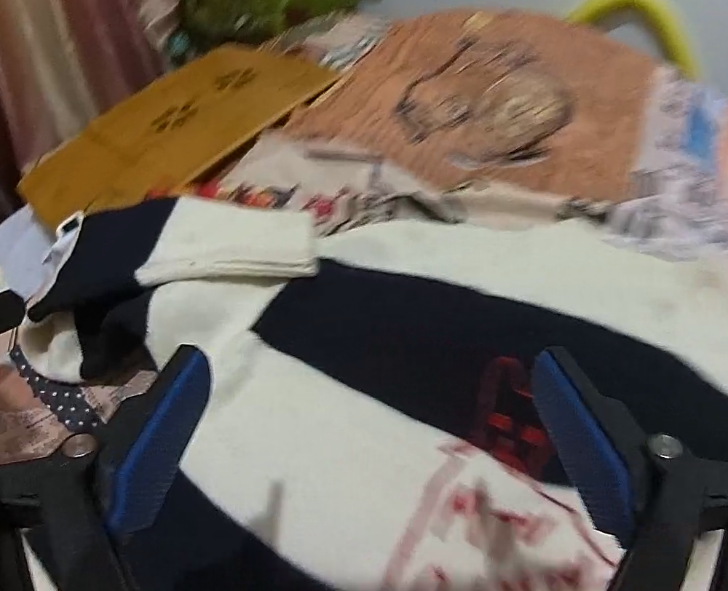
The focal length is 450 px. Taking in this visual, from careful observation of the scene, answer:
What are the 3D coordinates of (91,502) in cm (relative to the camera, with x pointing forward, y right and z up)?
(6.1, -4.6, -3.7)

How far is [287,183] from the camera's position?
1.447 feet

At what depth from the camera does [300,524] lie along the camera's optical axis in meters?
0.188

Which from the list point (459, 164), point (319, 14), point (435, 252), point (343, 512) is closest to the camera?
point (343, 512)

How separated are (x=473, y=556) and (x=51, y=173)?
0.742 metres

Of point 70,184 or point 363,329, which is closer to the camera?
point 363,329

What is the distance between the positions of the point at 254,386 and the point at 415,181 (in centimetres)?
30.3

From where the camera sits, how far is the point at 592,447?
8.0 centimetres

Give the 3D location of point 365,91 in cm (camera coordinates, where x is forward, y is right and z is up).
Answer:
(53.9, 0.1, 26.2)

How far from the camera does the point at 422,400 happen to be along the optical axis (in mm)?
234

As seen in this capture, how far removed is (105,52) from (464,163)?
1.412 m

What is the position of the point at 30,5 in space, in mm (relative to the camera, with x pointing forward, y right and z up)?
(908, -1078, 871)

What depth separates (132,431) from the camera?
0.079 m

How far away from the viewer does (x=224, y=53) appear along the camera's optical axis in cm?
76.7

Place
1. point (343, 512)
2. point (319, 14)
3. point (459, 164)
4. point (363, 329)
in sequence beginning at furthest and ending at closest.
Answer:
point (319, 14) > point (459, 164) > point (363, 329) > point (343, 512)

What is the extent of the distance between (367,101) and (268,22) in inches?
38.61

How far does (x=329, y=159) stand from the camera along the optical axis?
1.554 feet

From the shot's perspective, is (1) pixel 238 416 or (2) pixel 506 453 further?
(1) pixel 238 416

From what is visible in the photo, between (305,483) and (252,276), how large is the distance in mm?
146

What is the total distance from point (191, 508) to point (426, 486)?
0.115 meters

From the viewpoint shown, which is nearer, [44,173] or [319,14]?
[44,173]

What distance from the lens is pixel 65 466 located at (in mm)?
66

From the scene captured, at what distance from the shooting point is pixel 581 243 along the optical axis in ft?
0.968
